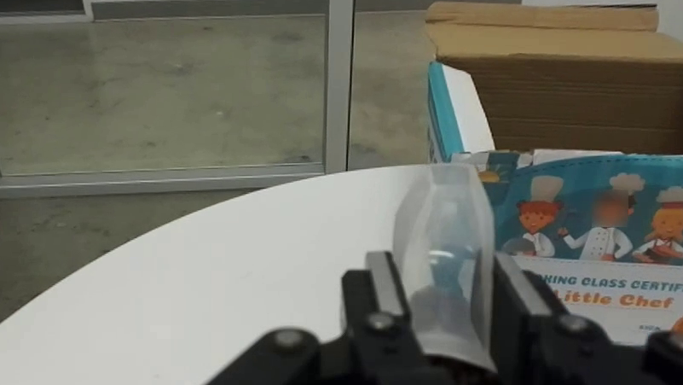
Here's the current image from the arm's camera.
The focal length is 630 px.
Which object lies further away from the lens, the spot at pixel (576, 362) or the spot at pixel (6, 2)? The spot at pixel (6, 2)
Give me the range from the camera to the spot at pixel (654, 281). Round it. 0.4m
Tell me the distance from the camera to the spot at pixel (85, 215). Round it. 1.8m
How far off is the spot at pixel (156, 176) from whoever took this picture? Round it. 1.8m
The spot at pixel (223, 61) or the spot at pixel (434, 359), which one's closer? The spot at pixel (434, 359)
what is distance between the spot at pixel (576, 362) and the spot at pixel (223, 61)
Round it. 2.1m
